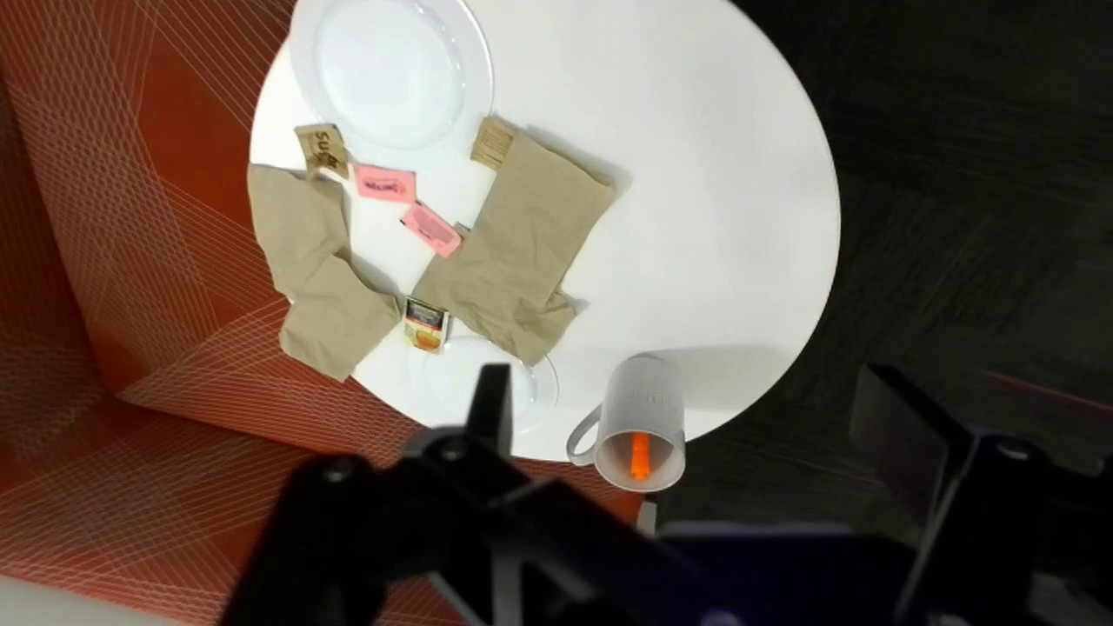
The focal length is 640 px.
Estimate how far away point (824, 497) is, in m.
1.86
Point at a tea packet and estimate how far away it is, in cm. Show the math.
Location: (425, 326)
Edges: (404, 320), (447, 334)
Apparent span = √((447 - 404)² + (334 - 320)²) = 45 px
Physical span ≈ 5.1 cm
Depth = focal length · physical span / apparent span = 640 · 5.1 / 45 = 72.5 cm
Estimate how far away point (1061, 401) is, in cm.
153.0
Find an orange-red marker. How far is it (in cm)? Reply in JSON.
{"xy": [640, 456], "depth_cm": 66.3}
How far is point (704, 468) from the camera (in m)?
1.87
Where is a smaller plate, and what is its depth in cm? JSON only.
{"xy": [546, 392], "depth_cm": 75.6}
